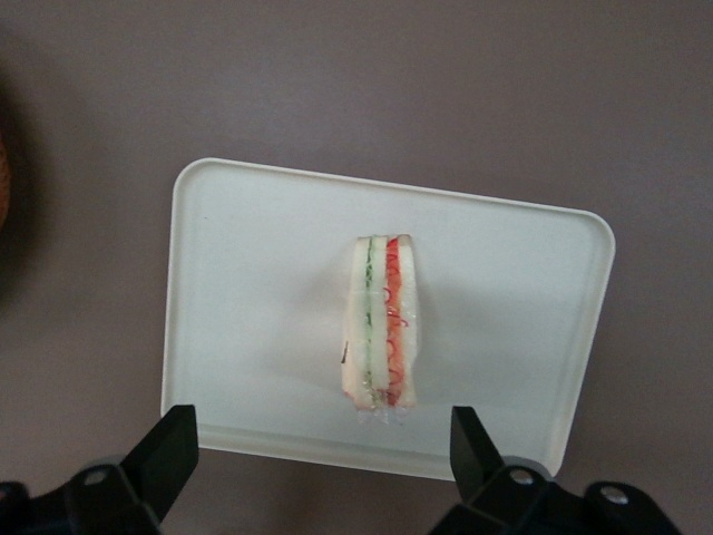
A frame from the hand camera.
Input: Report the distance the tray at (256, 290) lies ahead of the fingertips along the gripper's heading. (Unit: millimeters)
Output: 228 mm
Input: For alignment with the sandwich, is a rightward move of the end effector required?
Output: Yes
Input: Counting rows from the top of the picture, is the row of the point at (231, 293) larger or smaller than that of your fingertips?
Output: Smaller
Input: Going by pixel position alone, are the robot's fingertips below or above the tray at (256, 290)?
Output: Below
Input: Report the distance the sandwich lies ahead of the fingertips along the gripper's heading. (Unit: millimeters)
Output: 172 mm
